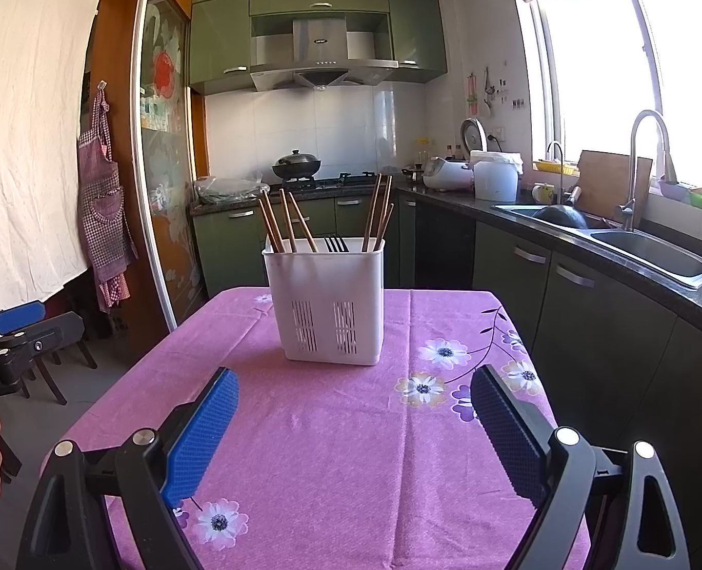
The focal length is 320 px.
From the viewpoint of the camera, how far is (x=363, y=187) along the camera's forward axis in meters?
1.850

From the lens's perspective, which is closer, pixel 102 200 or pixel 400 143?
pixel 102 200

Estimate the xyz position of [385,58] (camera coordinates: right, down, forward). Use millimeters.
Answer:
(242, -1598, 1799)

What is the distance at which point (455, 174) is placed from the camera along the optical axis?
1465 mm

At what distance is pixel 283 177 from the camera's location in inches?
76.82

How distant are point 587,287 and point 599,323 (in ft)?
0.292

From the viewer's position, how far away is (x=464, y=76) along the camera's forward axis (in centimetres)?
169.9

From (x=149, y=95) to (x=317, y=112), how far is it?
4.217 feet

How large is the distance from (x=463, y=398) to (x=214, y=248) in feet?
5.881

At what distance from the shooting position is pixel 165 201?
4.512ft

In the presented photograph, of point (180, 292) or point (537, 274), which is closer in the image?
point (537, 274)

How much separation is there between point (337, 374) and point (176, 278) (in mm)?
1403

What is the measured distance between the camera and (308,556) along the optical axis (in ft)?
0.571

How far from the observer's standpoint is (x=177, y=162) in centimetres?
154.2

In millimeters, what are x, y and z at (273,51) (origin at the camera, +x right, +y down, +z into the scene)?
(-576, -1746, 1835)

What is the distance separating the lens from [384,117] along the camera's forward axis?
2.202m

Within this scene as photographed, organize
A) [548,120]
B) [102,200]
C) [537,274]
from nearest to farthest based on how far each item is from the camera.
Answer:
1. [537,274]
2. [102,200]
3. [548,120]

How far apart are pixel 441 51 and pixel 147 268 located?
89.23 inches

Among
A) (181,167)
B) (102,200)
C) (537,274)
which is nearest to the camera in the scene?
(537,274)

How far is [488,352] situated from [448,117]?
6.758ft

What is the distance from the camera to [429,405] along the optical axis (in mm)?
329

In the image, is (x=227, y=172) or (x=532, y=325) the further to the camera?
(x=227, y=172)

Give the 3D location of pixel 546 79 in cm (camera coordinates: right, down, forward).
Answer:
(103.9, -109.7, 116.8)
